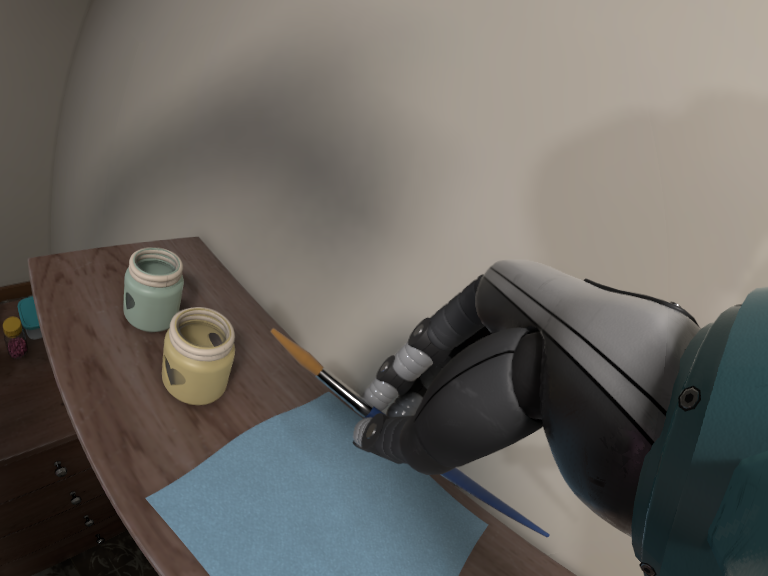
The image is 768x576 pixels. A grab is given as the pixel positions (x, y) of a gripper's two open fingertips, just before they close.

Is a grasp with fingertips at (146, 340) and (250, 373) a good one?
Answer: Yes

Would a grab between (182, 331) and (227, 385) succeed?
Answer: Yes

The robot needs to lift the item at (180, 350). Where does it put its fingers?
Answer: [[150, 348], [244, 368]]

